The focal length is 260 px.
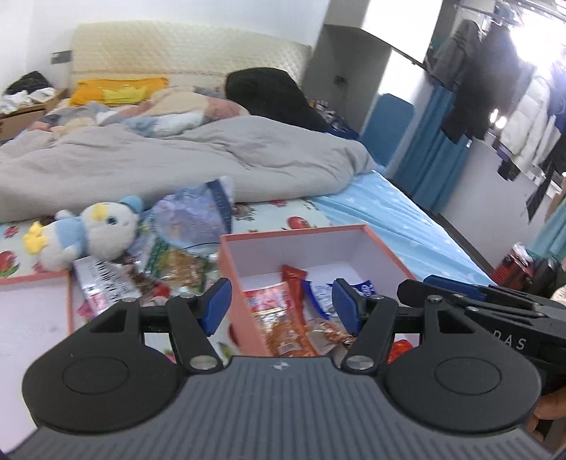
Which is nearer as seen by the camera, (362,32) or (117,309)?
(117,309)

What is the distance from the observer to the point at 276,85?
1.17m

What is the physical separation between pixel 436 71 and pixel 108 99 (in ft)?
6.38

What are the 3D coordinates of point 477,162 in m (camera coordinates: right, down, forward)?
(1.762, -0.539, 1.892)

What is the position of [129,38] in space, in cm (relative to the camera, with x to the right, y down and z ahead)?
(-102.4, -122.6, 122.2)

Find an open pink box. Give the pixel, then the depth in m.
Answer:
[318, 235], 0.549 m

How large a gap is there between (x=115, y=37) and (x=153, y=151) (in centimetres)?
132.9

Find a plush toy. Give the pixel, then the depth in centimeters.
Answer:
(96, 230), 40.5 centimeters

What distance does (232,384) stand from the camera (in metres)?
0.05

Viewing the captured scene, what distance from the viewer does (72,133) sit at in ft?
2.09

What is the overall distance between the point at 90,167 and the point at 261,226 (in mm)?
496

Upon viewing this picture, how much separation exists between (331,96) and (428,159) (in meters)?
1.10

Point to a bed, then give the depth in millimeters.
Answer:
(389, 212), 935 millimeters

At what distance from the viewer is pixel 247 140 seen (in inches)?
34.83

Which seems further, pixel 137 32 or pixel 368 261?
pixel 137 32

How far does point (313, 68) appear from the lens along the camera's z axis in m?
1.94

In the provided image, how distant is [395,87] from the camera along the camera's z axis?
6.031 ft

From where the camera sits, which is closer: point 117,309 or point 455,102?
point 117,309

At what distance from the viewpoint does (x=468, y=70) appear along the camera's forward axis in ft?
3.54

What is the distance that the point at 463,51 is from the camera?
109.4 centimetres

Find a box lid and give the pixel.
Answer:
[35,283]

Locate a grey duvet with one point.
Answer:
[177,159]
